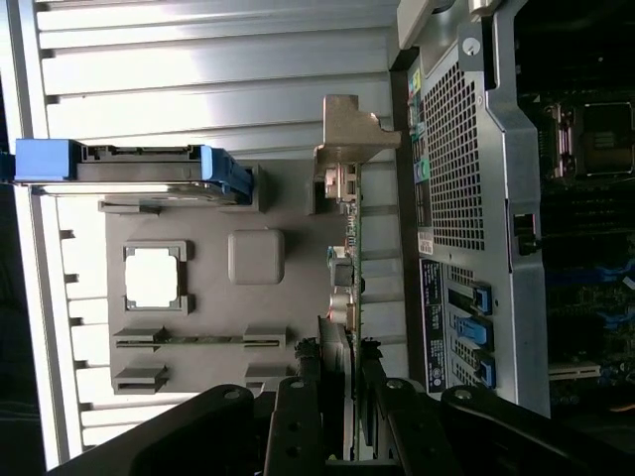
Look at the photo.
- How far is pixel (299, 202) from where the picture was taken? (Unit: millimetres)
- Roughly 346mm
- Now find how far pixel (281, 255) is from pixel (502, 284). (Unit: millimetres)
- Roughly 114mm
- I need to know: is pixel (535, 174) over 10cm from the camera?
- Yes
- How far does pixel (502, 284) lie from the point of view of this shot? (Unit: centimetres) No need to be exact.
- Roughly 19cm
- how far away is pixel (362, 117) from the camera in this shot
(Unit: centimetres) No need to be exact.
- Roughly 13cm
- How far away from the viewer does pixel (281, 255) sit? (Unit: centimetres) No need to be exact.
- Roughly 21cm
